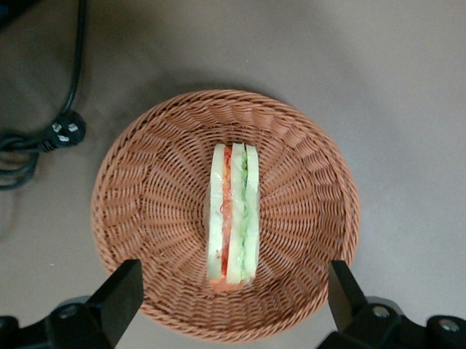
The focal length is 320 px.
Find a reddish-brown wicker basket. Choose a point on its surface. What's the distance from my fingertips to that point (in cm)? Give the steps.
Where the fingertips would meet: pixel (238, 264), depth ~ 16.3 cm
Reddish-brown wicker basket: pixel (154, 184), depth ~ 38.0 cm
Forward = object depth - fingertip depth = 38.0 - 16.3 = 21.7 cm
Right of the fingertips ~ -11.7 cm
Down from the fingertips ~ -2.7 cm
Distance = sqrt(forward**2 + right**2 + down**2) = sqrt(21.7**2 + (-11.7)**2 + (-2.7)**2) = 24.8 cm
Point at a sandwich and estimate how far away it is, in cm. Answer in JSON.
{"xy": [233, 215], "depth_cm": 30.2}
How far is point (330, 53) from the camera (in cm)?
36.4
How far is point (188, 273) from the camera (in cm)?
40.0
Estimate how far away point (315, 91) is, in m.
0.372
